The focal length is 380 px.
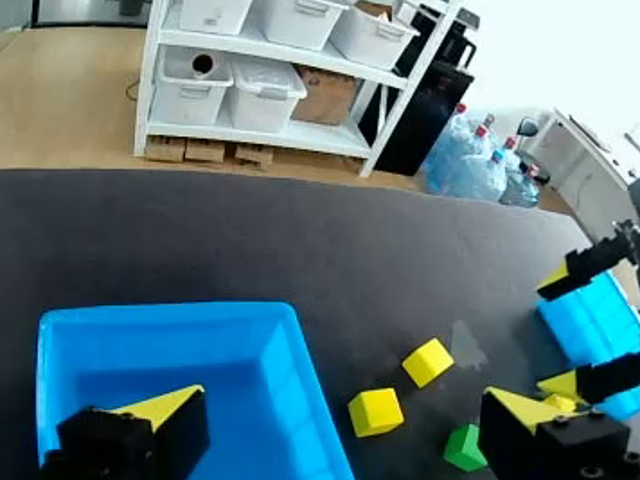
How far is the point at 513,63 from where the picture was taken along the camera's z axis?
7.094 feet

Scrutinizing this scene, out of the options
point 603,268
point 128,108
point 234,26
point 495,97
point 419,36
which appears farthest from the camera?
point 495,97

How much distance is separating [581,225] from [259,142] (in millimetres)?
2706

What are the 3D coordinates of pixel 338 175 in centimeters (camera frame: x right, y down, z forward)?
(9.1, -31.8, 184.0)

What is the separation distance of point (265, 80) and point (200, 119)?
310 millimetres

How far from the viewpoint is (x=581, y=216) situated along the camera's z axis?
266.2 centimetres

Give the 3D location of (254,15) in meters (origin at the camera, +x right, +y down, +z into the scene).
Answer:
(-0.281, -0.926, 1.348)

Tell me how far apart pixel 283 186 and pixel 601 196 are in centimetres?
310.9

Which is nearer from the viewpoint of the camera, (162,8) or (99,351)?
(99,351)

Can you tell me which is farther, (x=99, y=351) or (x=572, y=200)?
(x=572, y=200)

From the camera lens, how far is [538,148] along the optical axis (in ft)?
9.066

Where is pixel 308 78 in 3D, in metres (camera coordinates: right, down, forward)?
(-0.059, -0.727, 1.593)

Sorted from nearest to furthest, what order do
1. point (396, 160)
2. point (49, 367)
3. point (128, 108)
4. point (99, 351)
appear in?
point (49, 367), point (99, 351), point (128, 108), point (396, 160)

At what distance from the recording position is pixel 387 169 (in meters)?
2.012

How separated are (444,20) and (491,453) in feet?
5.496

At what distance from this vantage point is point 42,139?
4.348ft

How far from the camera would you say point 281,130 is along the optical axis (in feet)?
5.341

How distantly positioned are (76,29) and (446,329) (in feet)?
10.465

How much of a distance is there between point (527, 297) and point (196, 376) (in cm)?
45.6

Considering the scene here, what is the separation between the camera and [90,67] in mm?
1833

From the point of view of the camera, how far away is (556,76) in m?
2.275

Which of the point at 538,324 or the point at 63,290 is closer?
the point at 63,290

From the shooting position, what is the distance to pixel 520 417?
0.076 m
